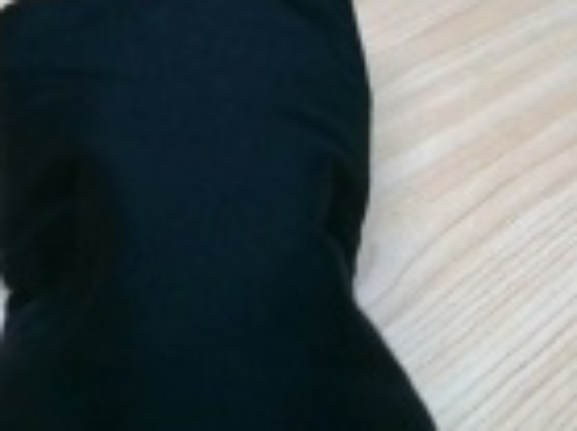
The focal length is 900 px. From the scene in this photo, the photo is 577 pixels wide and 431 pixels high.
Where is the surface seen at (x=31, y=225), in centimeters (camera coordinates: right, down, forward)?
(-7.5, 0.3, 25.6)

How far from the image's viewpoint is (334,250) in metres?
0.231

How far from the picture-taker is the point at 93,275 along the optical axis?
220mm

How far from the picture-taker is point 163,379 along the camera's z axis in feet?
0.651

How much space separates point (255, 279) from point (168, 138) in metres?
0.050

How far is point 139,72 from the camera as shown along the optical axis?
0.264 m

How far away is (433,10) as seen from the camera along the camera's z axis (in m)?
0.390

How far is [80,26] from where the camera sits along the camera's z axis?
0.951ft

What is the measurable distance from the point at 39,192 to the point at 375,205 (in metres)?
0.116

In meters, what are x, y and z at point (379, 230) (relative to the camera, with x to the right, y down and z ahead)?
(0.028, 0.004, 0.307)

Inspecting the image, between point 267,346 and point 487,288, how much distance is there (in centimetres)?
11.2

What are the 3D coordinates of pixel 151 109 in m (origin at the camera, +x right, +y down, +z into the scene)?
(-0.039, -0.030, 0.250)

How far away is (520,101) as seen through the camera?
1.175 ft

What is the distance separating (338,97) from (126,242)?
0.305ft

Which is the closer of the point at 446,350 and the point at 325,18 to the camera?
the point at 446,350

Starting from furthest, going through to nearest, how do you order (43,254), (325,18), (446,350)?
(325,18) → (446,350) → (43,254)

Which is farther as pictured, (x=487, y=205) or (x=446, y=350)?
(x=487, y=205)

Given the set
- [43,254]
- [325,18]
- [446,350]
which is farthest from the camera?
[325,18]

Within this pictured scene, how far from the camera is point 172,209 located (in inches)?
8.83

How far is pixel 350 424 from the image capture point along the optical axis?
0.677ft

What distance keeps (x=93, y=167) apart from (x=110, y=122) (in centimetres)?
1.7

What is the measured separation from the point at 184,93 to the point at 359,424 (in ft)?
0.340
